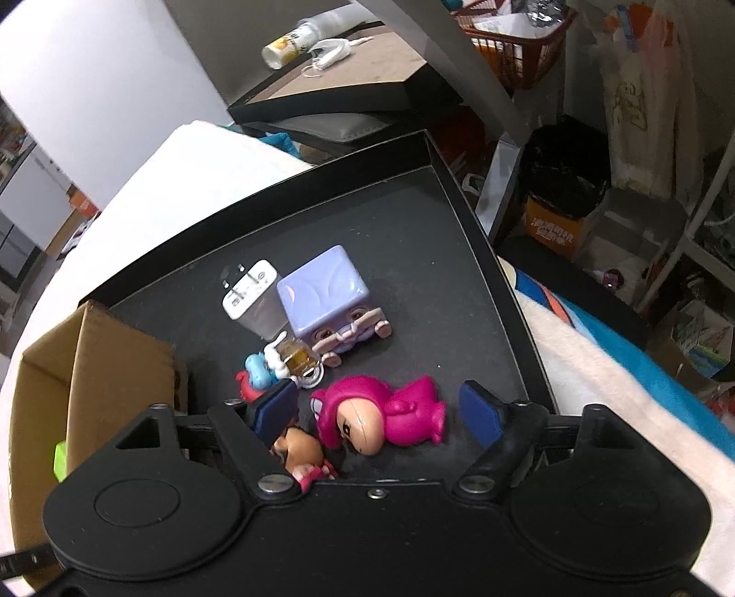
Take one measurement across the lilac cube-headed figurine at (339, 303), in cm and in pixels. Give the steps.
Real span ~ 4.4 cm
Opposite edges: (294, 333), (366, 287)
Span in pixels = sqrt((366 - 294)**2 + (333 - 287)**2) = 85 px
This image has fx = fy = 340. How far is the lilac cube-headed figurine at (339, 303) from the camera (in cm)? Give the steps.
Depth = focal length * real span / span in pixels = 340 * 4.4 / 85 = 17.6 cm
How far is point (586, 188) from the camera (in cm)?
46.4
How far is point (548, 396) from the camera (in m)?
0.137
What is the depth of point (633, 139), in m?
0.317
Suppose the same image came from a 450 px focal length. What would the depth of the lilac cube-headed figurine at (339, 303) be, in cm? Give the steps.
Depth = focal length * real span / span in pixels = 450 * 4.4 / 85 = 23.3 cm
